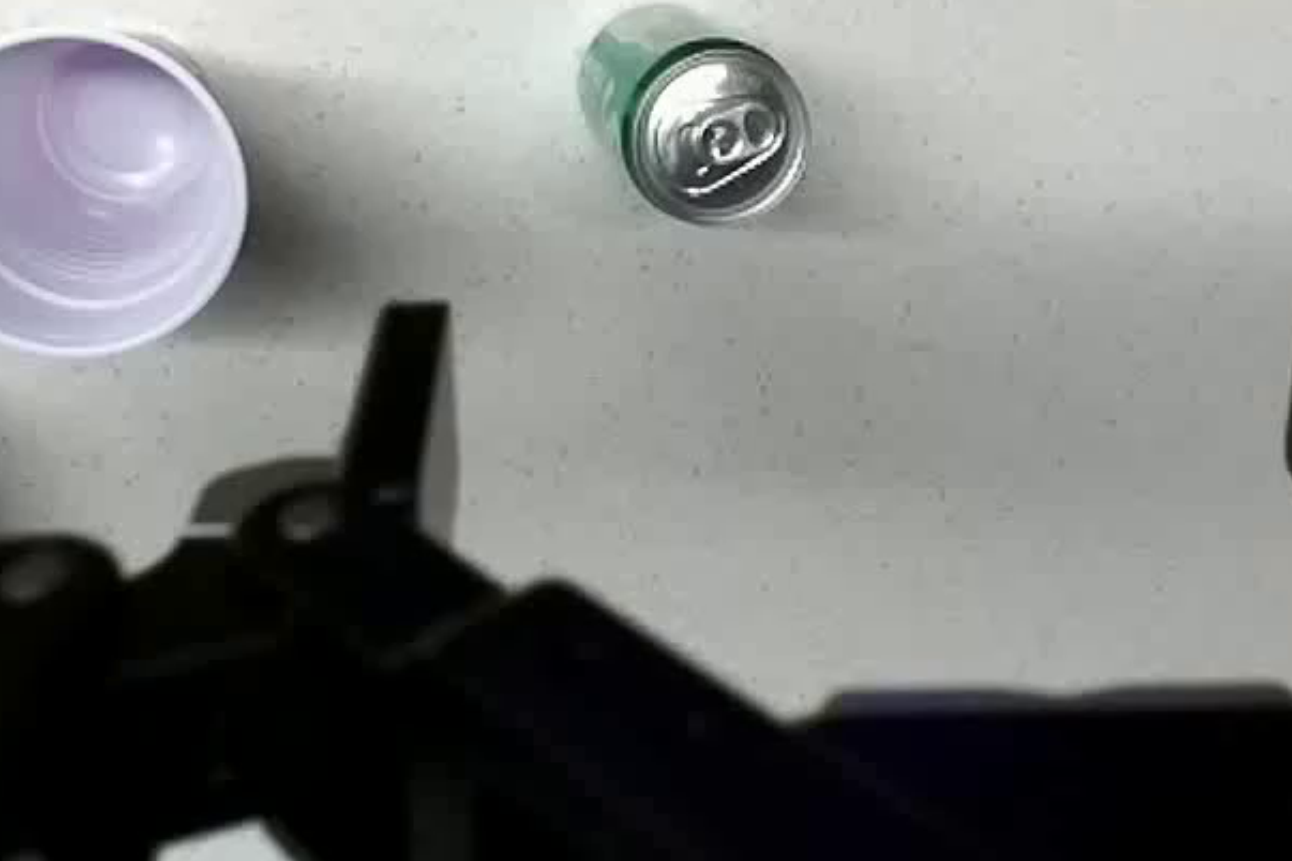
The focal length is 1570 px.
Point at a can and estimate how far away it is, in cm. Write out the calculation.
Position in the image: (686, 97)
Edges: (628, 177), (757, 48)
Span in the image = √((757 - 628)² + (177 - 48)²) = 182 px
Physical span ≈ 5.4 cm
Distance = focal length · physical span / span in the image = 1570 · 5.4 / 182 = 46.6 cm
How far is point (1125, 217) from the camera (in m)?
0.599
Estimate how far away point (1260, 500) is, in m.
0.637
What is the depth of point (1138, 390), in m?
0.617
